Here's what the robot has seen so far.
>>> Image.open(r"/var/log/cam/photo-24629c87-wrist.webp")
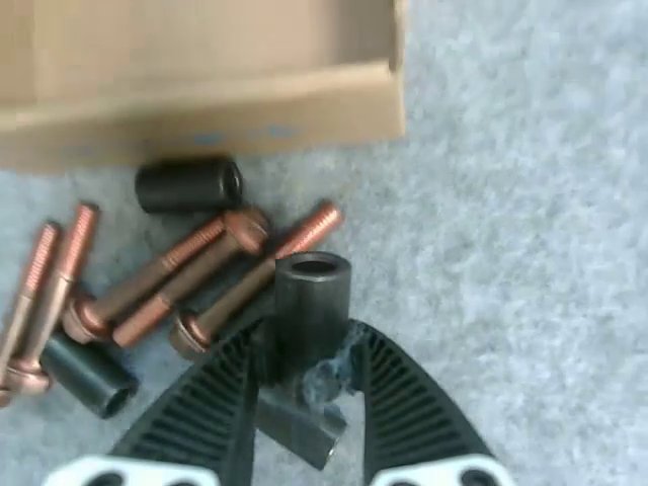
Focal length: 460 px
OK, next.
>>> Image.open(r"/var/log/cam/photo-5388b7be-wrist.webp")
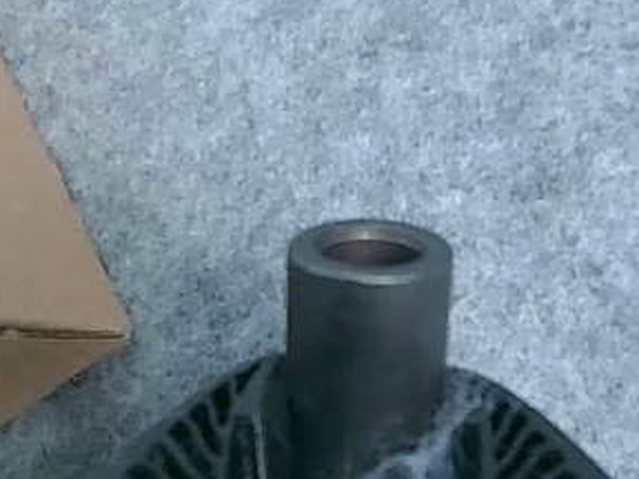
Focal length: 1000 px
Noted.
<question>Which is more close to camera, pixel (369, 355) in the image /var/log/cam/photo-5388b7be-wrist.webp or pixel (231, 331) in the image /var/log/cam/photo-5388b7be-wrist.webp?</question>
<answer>pixel (369, 355) in the image /var/log/cam/photo-5388b7be-wrist.webp</answer>
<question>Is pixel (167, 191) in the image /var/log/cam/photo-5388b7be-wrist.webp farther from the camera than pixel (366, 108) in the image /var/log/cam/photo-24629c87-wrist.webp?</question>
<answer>Yes</answer>
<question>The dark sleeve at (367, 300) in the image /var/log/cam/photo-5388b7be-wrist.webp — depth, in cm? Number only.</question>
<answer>11</answer>
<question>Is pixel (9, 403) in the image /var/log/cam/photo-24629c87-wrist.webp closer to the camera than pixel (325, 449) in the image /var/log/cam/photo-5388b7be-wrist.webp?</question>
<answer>No</answer>
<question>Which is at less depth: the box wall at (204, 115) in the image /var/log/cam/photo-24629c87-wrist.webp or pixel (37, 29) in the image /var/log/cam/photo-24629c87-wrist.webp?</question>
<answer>box wall at (204, 115) in the image /var/log/cam/photo-24629c87-wrist.webp</answer>
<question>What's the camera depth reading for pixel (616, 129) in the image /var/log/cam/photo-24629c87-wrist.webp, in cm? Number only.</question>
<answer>15</answer>
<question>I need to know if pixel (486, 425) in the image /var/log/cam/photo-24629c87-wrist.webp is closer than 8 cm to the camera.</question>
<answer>No</answer>
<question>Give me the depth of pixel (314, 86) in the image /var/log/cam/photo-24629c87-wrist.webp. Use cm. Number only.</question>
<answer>11</answer>
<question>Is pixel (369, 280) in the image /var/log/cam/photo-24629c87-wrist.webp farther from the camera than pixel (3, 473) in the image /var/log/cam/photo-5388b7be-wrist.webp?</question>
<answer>No</answer>
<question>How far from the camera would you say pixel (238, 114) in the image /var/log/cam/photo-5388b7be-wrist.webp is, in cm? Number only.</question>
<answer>20</answer>
